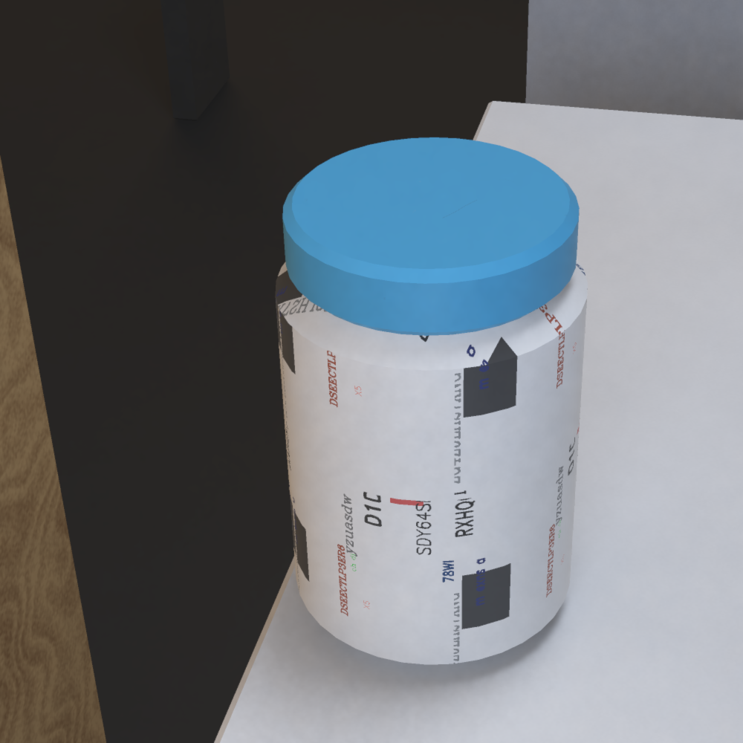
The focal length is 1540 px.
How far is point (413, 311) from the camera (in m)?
0.294
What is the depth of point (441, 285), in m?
0.291
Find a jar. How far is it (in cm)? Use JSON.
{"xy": [432, 394], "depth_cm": 30.2}
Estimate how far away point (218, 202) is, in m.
2.291
